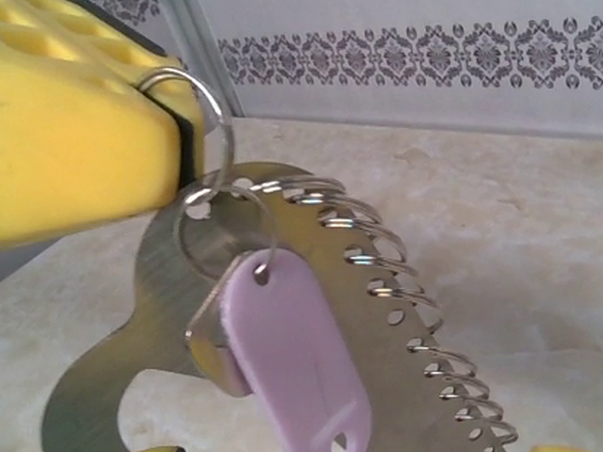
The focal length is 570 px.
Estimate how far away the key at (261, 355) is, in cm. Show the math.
True span ≈ 2.7 cm
Edge pixels: (218, 387), (328, 308)
Span in the image = sqrt((328 - 218)^2 + (387 - 308)^2) = 135 px
Distance from the camera = focal length * true span / span in the image = 570 * 2.7 / 135 = 11.4 cm
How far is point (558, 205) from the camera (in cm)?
48.8
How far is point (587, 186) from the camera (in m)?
0.498
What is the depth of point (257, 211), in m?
0.107
